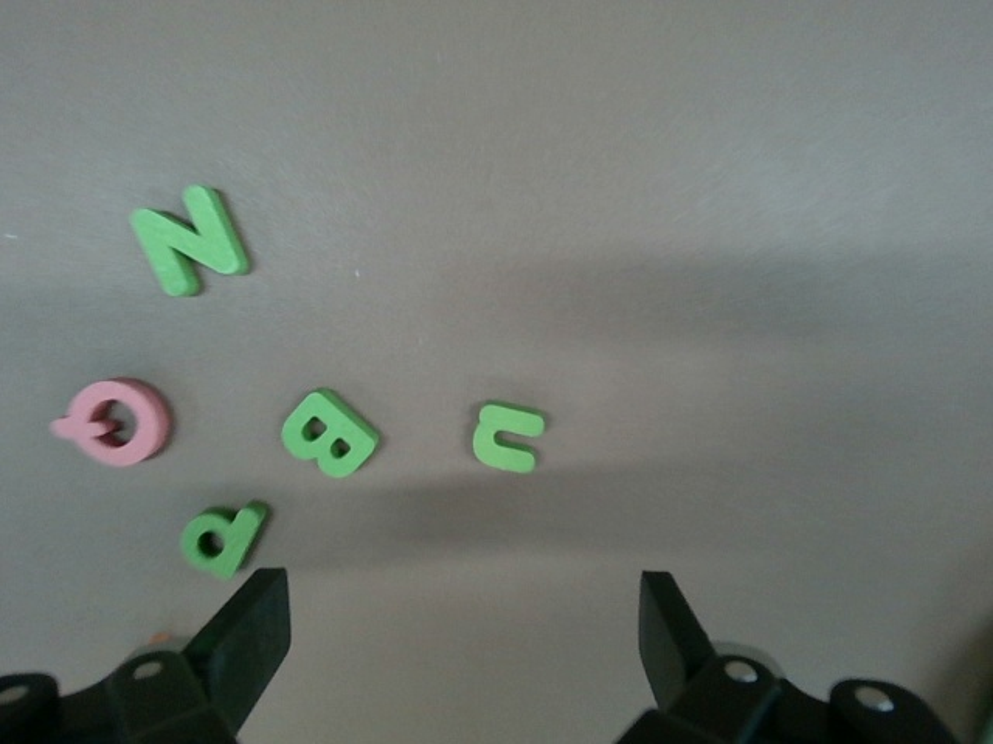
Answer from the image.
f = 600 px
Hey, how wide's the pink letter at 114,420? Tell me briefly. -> Around 35mm, I'd say.
